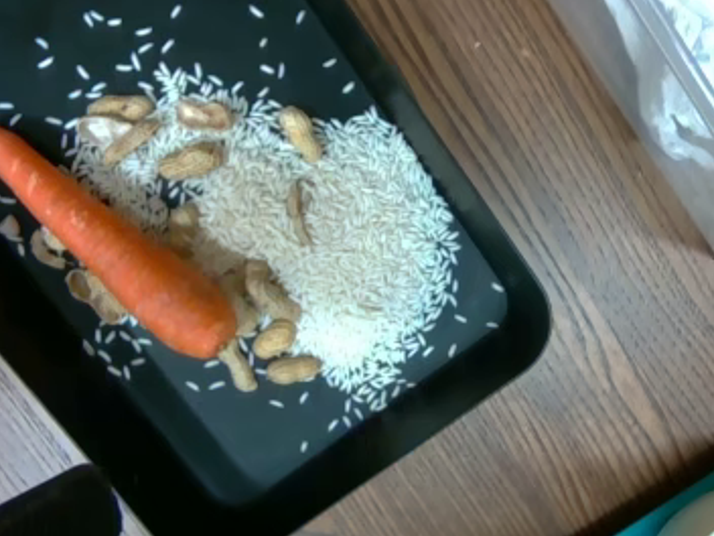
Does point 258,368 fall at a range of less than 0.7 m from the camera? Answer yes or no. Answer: Yes.
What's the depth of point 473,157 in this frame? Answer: 0.292 m.
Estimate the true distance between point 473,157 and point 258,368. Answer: 0.136 m.
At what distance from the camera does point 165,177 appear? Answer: 0.294 m.
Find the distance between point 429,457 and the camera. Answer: 0.312 m.
